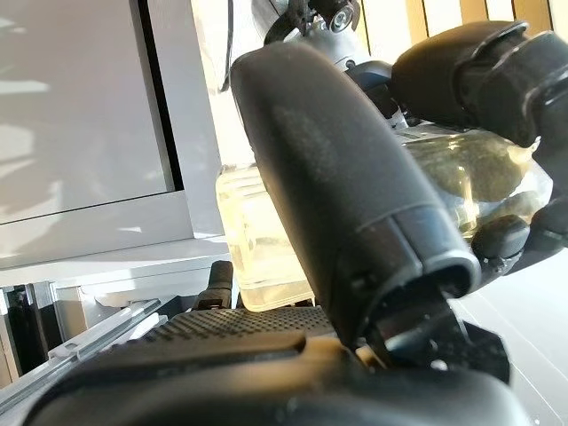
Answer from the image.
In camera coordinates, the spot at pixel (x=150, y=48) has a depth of 308mm.
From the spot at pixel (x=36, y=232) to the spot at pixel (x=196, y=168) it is 277mm.
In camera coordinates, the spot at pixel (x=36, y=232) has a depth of 385mm.
